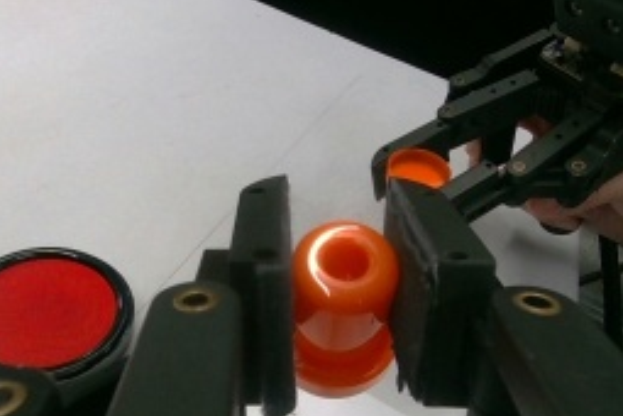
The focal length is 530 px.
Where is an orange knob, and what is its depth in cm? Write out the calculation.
Pixel: (345, 263)
Endpoints: (345, 221), (345, 395)
Size in pixels = 395 - 221 = 174 px
Physical size: about 3.3 cm
Distance = focal length * physical size / size in pixels = 530 * 3.3 / 174 = 10.1 cm
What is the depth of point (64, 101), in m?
0.330
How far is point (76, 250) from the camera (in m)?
0.231
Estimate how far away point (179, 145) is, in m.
0.326
